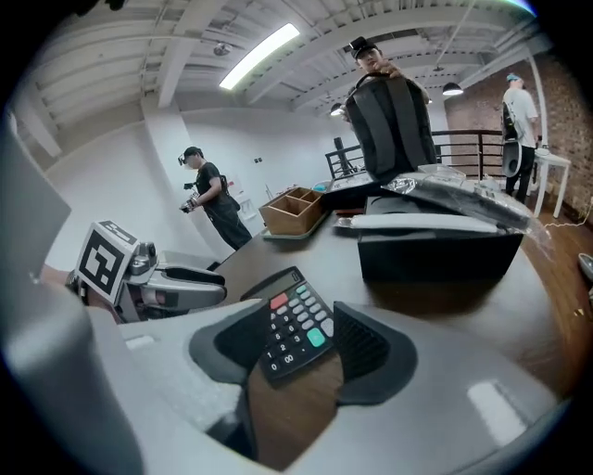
### Estimate how far from the lens point (x=227, y=279) is. (Unit: mm)
about 400 mm

### the depth at the keypad seen at (x=291, y=325)? (Unit: mm)
about 182 mm

### I want to know how far the keypad seen at (x=291, y=325) is from point (x=369, y=133). (Unit: mm)
about 630 mm

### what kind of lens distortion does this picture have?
it has a strong fisheye look, with curved lines and dark rounded corners.

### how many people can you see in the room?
three people

### 2000 mm: is point (x=323, y=119) farther than that from the camera? Reply YES or NO.
YES

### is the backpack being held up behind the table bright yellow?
no, the backpack is black.

